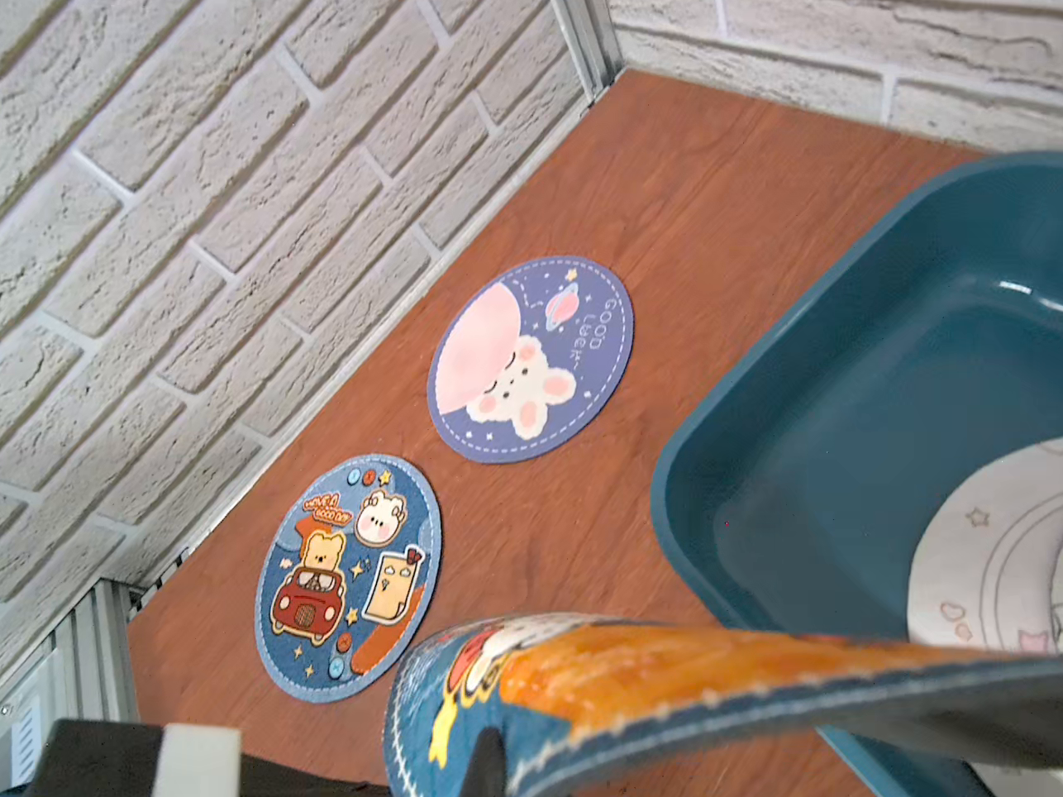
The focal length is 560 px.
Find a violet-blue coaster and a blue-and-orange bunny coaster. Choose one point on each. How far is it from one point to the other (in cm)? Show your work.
Violet-blue coaster: at (536, 350), depth ~ 43.4 cm
Blue-and-orange bunny coaster: at (354, 556), depth ~ 43.9 cm
Offset in the image plane ~ 20.8 cm
Depth offset = 43.9 - 43.4 = 0.5 cm
Straight-line distance = sqrt(offset in the image plane**2 + depth offset**2) = sqrt(20.8**2 + 0.5**2) = 20.8 cm
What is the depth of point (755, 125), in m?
0.422
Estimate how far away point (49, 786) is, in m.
0.148
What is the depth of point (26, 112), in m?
0.376
